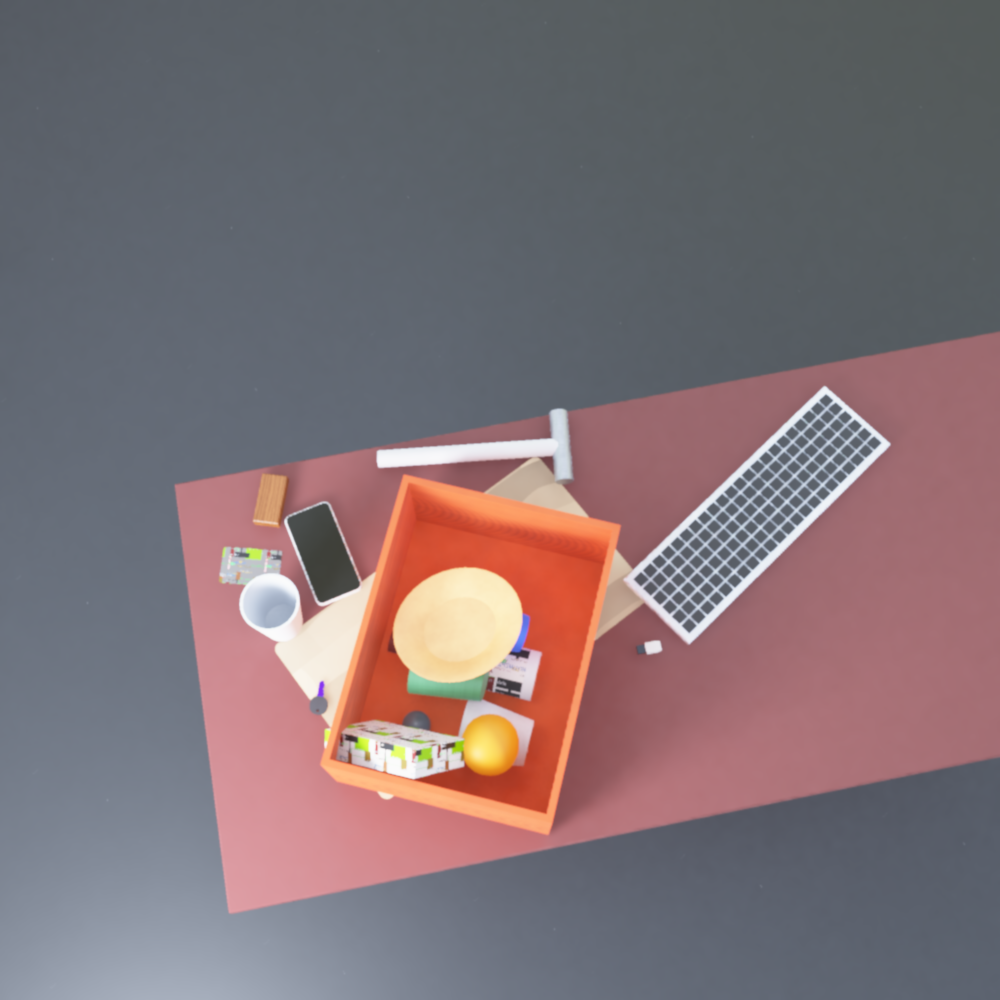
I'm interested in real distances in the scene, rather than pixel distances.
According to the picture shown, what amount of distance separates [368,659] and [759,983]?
1110 mm

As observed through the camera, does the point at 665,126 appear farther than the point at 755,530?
Yes

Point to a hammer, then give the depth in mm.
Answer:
(495, 451), 1978 mm

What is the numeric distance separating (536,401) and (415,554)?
0.917 meters

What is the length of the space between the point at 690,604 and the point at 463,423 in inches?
38.98

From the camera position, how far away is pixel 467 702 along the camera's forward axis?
1.801 meters

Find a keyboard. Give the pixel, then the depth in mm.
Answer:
[755, 514], 1955 mm

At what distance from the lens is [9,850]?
8.246 ft

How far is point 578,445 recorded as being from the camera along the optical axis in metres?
2.007

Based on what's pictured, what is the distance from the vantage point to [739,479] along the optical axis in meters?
1.970

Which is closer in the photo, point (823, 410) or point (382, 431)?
point (823, 410)

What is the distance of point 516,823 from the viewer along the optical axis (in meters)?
1.784

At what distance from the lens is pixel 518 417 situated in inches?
109.76

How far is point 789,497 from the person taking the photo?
6.432 ft

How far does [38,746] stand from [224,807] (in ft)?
2.938

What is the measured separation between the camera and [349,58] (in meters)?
3.074

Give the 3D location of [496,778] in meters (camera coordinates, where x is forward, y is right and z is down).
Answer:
(1.847, -0.005, 0.384)

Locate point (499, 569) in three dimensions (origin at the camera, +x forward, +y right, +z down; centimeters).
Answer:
(194.2, -0.1, 10.1)

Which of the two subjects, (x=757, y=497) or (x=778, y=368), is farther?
(x=778, y=368)
